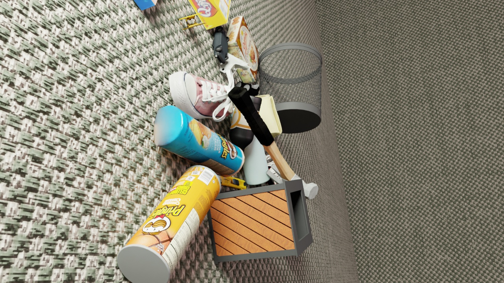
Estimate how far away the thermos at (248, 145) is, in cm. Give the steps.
Opposite edges: (235, 107), (263, 183)
Physical size across the line of sight ≈ 21.0 cm
Apparent size = sqrt((263 - 235)^2 + (183 - 107)^2) = 81 px
Focal length ≈ 360 px
Distance from the camera = focal length * physical size / apparent size = 360 * 21.0 / 81 = 93.3 cm
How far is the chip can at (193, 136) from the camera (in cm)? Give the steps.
Opposite edges: (154, 120), (243, 164)
Physical size across the line of sight ≈ 18.6 cm
Apparent size = sqrt((243 - 154)^2 + (164 - 120)^2) = 99 px
Distance from the camera = focal length * physical size / apparent size = 360 * 18.6 / 99 = 67.6 cm
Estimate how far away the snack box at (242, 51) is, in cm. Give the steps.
Opposite edges: (230, 21), (255, 81)
Physical size across the line of sight ≈ 19.3 cm
Apparent size = sqrt((255 - 230)^2 + (81 - 21)^2) = 65 px
Distance from the camera = focal length * physical size / apparent size = 360 * 19.3 / 65 = 106.9 cm
